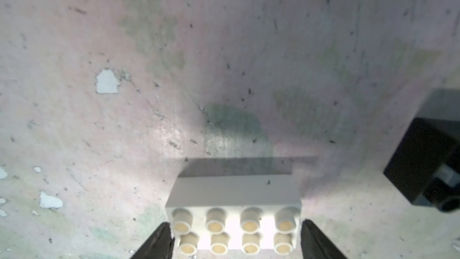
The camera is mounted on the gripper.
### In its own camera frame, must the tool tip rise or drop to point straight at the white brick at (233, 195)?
Up.

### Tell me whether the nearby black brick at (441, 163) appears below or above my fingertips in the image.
Above.

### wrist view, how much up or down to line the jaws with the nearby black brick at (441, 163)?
4.3 cm up.

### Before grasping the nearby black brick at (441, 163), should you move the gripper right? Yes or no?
Yes.

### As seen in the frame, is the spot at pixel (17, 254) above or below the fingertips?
Below.

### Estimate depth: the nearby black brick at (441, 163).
Around 7.2 cm.

